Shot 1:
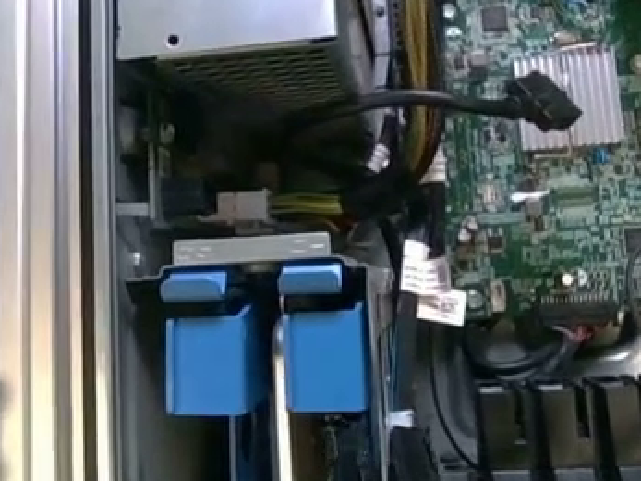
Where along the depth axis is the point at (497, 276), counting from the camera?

32.6 centimetres

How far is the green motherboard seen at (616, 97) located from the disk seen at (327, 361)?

19.5 centimetres

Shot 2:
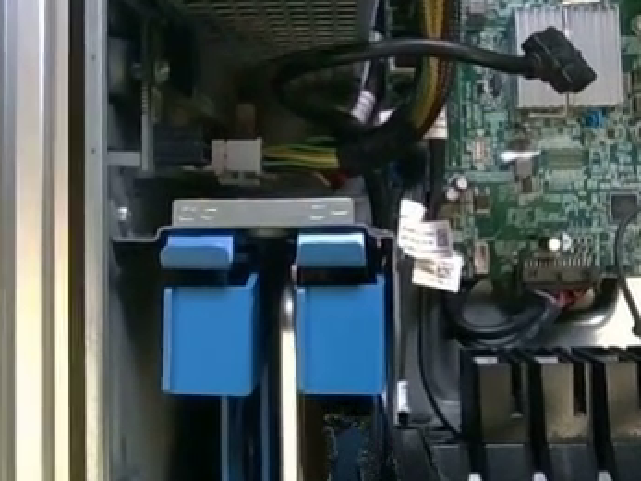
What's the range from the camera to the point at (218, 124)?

23.9 centimetres

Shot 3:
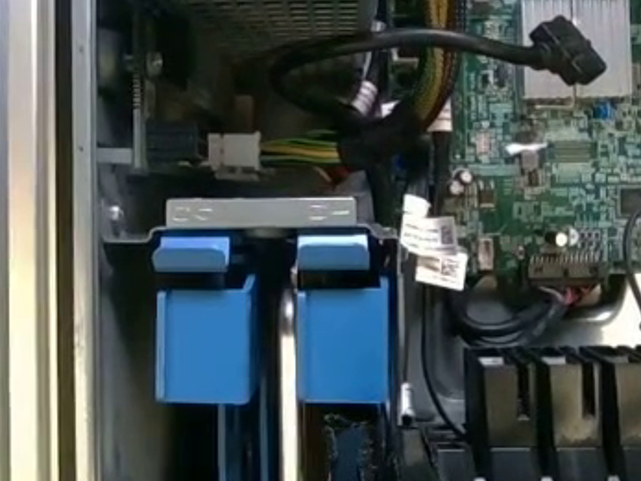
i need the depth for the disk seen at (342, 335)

17.0 centimetres

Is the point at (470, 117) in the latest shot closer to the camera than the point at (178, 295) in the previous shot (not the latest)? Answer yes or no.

no

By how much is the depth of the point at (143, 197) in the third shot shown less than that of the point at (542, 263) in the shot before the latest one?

12.5 centimetres

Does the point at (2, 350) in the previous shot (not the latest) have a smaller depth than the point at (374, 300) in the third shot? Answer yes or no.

no

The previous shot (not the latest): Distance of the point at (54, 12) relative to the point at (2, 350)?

16.2 centimetres

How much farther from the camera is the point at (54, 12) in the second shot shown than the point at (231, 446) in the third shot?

14.3 centimetres

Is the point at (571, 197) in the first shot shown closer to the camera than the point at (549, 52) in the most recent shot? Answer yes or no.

no

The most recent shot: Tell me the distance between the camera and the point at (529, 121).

30.1 centimetres

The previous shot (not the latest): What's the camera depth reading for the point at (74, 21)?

33.8 centimetres

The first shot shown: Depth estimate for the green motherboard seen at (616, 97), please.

31.1 centimetres

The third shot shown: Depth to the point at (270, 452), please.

18.6 centimetres

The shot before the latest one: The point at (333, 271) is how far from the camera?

17.8 centimetres

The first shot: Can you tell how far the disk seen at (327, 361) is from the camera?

19.7 centimetres

